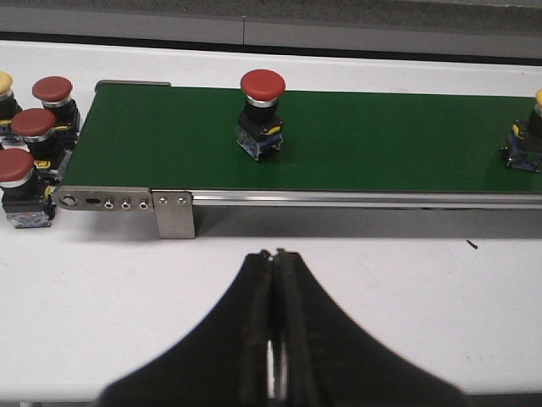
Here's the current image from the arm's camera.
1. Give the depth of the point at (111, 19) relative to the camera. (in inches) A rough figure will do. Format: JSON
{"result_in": 24}
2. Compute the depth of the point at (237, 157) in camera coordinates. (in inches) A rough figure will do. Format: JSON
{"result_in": 15}
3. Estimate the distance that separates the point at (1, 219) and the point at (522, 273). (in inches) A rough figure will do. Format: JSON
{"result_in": 20}
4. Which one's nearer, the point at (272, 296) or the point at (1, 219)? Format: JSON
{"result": "point at (272, 296)"}
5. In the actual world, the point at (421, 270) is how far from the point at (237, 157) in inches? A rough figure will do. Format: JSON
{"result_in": 8}
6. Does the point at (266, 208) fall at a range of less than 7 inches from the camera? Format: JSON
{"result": false}
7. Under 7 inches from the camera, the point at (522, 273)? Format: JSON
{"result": false}
